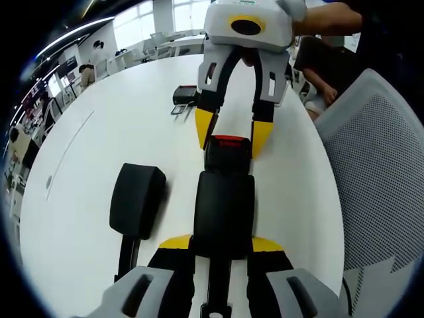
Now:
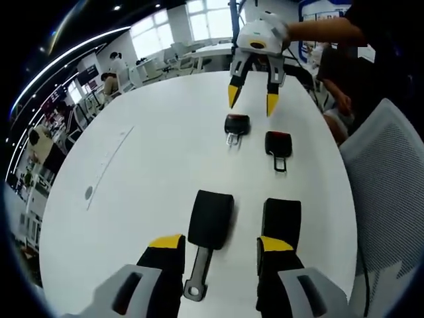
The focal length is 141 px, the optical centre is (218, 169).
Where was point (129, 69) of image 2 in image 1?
[107, 60]
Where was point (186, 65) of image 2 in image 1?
[163, 55]
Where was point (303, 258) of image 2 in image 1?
hidden
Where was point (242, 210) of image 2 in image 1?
[176, 192]
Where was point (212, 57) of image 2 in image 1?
[191, 46]
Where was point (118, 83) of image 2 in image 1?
[95, 74]
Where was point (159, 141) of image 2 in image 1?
[110, 122]
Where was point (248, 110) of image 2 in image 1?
hidden
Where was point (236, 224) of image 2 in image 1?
[168, 210]
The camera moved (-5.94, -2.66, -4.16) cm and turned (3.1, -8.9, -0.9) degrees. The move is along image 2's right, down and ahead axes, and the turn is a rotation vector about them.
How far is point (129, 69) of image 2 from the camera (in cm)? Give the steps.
Match in image 1: (107, 60)
Lens distortion: too large to triangulate
Depth by eye: about 199.3 cm
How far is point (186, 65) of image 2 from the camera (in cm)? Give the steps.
Match in image 1: (163, 55)
Lens distortion: too large to triangulate
Depth by eye: about 196.4 cm
